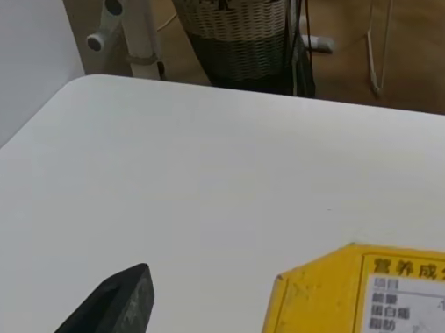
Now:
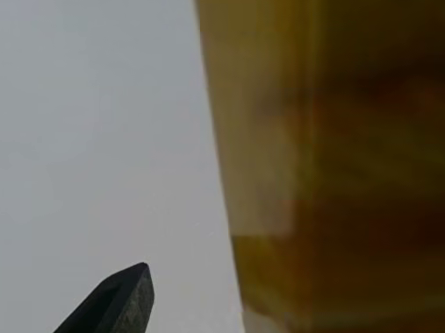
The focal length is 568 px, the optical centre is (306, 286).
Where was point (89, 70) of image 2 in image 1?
[108, 206]
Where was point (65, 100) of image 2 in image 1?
[87, 238]
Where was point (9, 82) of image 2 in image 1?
[38, 222]
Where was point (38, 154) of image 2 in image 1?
[66, 294]
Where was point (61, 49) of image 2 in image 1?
[82, 185]
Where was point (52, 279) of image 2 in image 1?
out of view
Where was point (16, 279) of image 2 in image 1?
out of view
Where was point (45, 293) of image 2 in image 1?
out of view
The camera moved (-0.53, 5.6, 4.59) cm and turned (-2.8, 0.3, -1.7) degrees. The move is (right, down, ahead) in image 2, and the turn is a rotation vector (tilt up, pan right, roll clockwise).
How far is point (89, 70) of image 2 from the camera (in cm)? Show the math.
Match in image 1: (108, 206)
Lens distortion: small
Corrected for the turn = (108, 206) rotated by (2.8, -0.3, 1.7) degrees = (106, 171)
Shift in y = 171 - 70 = 101 px
Pixels from centre = 171 - 286 = -115 px
Depth = (focal length * move down - pixels from centre * move ahead) / shift = (568 * 5.6 - (-115) * 4.59) / 101 = (3180.8 - (-527.85)) / 101 = 3708.65 / 101 = 36.7 cm
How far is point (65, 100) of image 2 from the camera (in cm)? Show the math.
Match in image 1: (87, 238)
Lens distortion: small
Corrected for the turn = (87, 238) rotated by (2.8, -0.3, 1.7) degrees = (84, 203)
Shift in y = 203 - 100 = 103 px
Pixels from centre = 203 - 286 = -83 px
Depth = (focal length * move down - pixels from centre * move ahead) / shift = (568 * 5.6 - (-83) * 4.59) / 103 = (3180.8 - (-380.97)) / 103 = 3561.77 / 103 = 34.6 cm
